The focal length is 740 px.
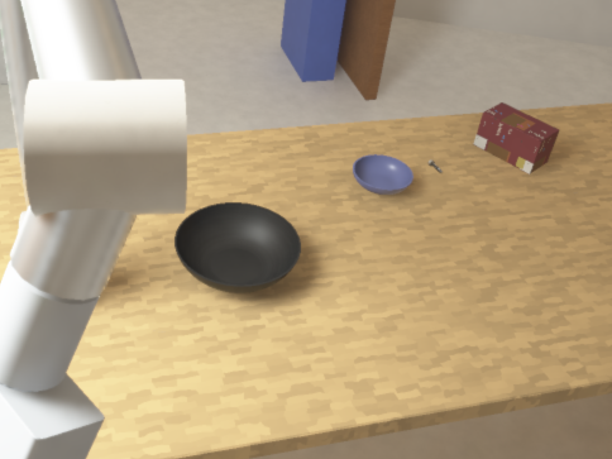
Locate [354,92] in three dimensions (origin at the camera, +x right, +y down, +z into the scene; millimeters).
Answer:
(184, -516, 2790)

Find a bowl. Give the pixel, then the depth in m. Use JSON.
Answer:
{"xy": [382, 173], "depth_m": 1.281}

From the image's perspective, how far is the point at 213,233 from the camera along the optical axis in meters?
1.091

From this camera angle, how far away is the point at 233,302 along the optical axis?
101.1 cm

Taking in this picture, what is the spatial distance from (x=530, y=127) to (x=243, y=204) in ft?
1.824

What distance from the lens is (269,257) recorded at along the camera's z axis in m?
1.079

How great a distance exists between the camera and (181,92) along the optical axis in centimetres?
32.5

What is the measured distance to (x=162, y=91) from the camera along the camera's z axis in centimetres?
32.4

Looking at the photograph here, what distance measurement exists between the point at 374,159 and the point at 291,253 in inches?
12.11

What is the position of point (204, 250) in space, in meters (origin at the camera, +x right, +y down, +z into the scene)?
(-0.148, 0.031, 1.072)

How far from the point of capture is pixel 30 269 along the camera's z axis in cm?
33.6

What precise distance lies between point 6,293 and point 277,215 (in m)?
0.751

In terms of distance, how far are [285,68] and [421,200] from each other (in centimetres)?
176.0

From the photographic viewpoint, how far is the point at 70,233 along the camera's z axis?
329 millimetres

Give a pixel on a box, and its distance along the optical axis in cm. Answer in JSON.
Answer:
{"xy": [516, 137], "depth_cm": 132.4}

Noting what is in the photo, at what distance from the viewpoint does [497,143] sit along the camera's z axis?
1357 mm
